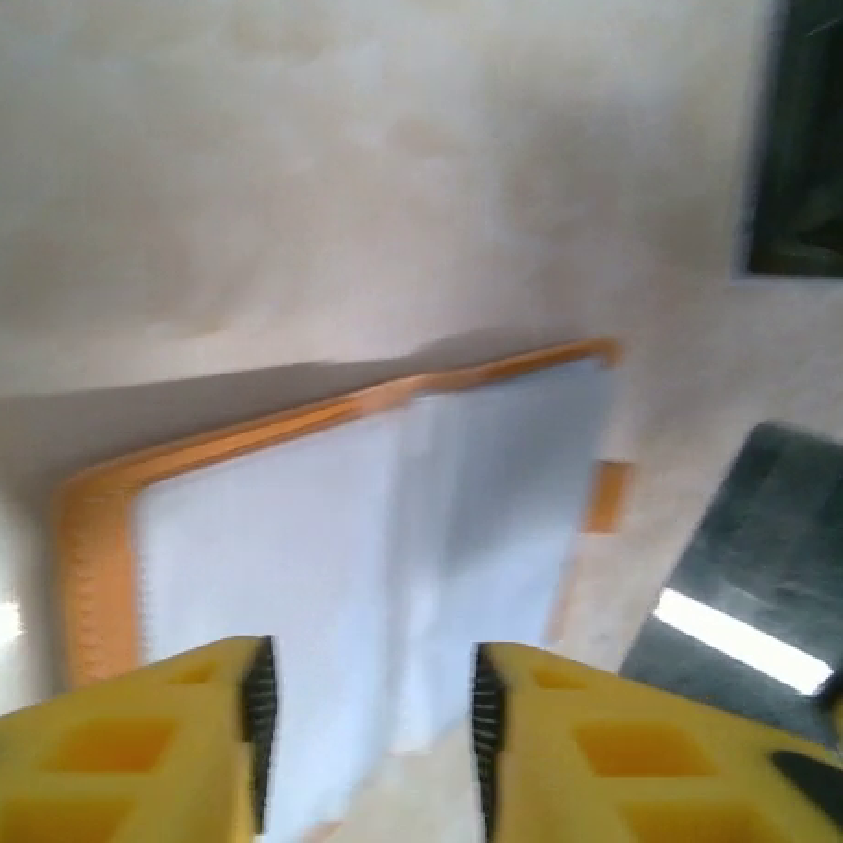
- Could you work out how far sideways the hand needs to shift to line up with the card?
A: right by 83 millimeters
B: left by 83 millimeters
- A
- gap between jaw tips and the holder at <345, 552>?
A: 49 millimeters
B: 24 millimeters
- A
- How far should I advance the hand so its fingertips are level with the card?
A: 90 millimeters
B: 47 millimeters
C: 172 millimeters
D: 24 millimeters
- B
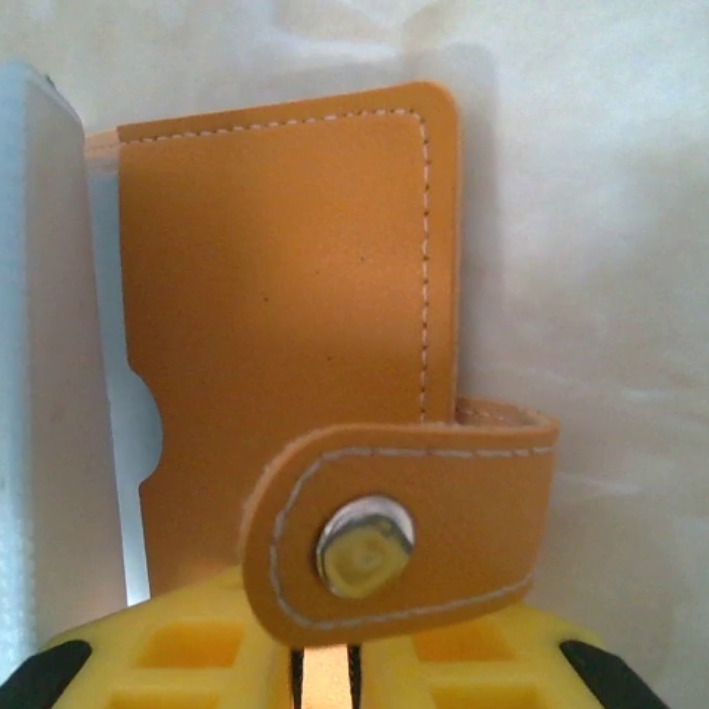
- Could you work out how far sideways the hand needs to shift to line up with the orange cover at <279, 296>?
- left by 7 millimeters
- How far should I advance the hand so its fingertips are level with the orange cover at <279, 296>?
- 13 millimeters
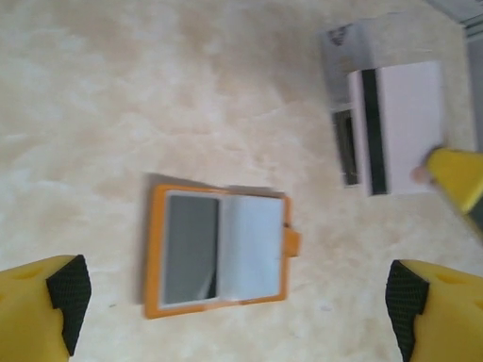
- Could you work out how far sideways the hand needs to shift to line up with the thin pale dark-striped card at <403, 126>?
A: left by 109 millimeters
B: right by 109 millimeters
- B
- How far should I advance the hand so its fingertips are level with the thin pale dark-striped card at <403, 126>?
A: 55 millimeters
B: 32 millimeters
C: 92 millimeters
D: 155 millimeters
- D
